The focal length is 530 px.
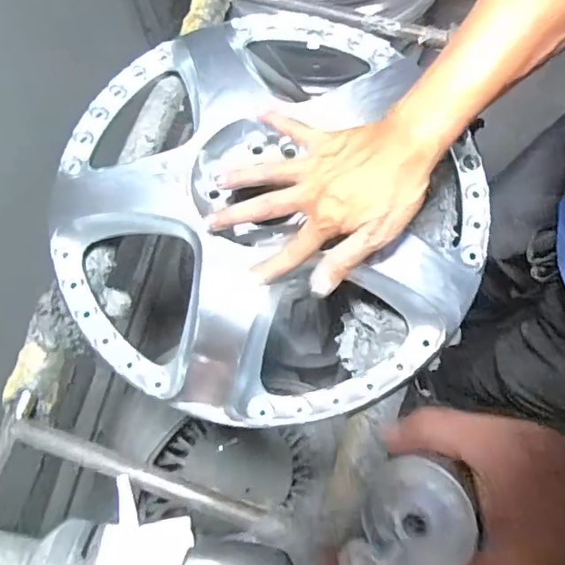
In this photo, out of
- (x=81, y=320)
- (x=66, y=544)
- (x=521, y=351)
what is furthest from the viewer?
(x=521, y=351)

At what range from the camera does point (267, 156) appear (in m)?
0.546

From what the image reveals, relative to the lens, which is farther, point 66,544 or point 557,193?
point 557,193

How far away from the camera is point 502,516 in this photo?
0.272m

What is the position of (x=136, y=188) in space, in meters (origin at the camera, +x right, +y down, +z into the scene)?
(-0.137, -0.089, 0.490)

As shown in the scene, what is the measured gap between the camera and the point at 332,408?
47.8 cm

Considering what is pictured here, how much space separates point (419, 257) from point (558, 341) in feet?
0.733

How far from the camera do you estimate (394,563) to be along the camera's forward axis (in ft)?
0.885

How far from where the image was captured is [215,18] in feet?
2.031

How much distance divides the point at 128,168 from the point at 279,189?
153 mm

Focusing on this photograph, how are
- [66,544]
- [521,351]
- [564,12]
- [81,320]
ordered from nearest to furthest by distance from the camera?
[564,12], [66,544], [81,320], [521,351]

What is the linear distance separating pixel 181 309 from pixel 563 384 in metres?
0.751

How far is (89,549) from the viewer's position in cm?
42.8

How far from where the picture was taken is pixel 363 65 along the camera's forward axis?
567 mm

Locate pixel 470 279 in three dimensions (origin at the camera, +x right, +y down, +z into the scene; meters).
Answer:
(0.175, -0.004, 0.493)

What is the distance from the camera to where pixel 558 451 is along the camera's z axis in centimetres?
28.8

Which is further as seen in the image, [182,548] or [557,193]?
[557,193]

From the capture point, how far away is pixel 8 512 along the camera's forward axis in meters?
0.936

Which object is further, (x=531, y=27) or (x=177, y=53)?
(x=177, y=53)

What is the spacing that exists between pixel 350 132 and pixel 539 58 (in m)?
0.147

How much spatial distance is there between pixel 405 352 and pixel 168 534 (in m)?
0.248

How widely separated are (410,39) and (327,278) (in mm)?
374

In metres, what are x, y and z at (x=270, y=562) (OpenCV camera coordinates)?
(-0.009, 0.226, 0.455)
